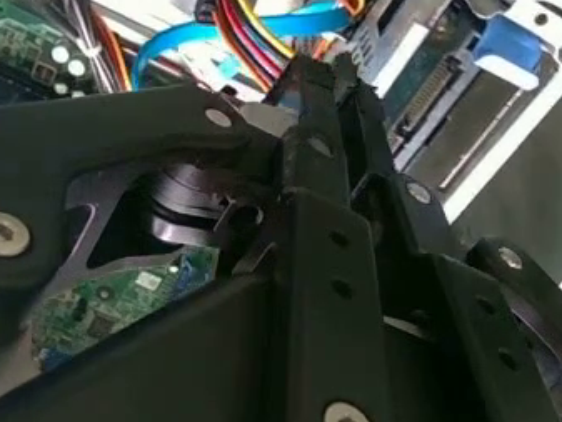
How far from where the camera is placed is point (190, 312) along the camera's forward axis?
79 millimetres

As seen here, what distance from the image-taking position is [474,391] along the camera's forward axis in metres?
0.081

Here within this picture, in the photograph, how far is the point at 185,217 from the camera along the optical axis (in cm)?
10.9

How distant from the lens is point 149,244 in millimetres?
107

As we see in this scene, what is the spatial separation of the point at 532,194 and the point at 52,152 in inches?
8.83

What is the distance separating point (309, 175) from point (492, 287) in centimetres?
3.3

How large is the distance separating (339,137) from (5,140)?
0.206 feet

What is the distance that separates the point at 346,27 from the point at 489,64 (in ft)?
0.262

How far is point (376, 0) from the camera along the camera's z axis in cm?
21.8

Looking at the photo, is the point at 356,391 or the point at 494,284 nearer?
the point at 356,391

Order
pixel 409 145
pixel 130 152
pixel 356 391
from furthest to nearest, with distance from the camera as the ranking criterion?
pixel 409 145
pixel 130 152
pixel 356 391

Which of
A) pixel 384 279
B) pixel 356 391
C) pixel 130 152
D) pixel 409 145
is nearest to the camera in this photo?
pixel 356 391

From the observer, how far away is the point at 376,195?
128mm

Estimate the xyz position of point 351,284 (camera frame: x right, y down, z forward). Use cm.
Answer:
(0.9, 0.9, 8.5)

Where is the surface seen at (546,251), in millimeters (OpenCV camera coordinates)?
(93, 14, 234)

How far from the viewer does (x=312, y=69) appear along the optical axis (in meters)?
0.146

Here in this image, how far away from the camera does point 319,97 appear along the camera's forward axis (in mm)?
136

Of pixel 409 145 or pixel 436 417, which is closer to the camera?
pixel 436 417

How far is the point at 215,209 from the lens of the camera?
0.111 m

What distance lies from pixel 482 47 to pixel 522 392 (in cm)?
10.3

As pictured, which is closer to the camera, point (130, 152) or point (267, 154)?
point (130, 152)

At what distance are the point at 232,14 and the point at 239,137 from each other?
63 mm

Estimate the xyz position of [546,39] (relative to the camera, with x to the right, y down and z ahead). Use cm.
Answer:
(6.6, -4.3, 16.0)
